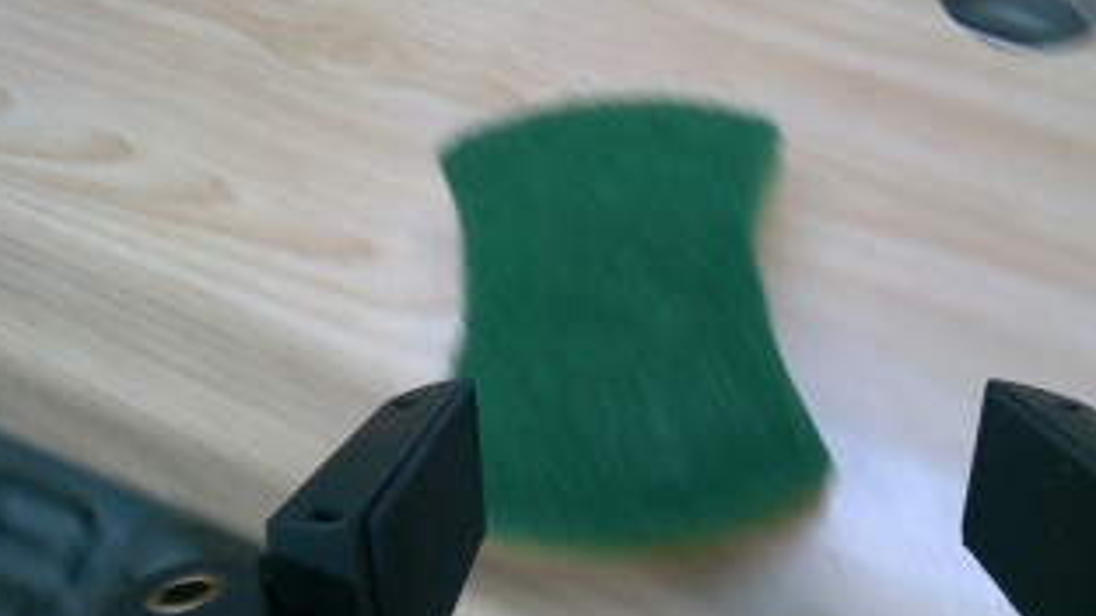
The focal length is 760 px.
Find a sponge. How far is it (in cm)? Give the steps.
Location: (653, 446)
Opposite edges: (462, 350), (766, 301)
Size in the image = sqrt((766 - 462)^2 + (350 - 301)^2) = 308 px
True size ≈ 5.9 cm
Depth = focal length * true size / size in the image = 760 * 5.9 / 308 = 14.6 cm
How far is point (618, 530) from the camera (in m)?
0.131
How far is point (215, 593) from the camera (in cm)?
6.4
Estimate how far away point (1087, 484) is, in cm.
7.9
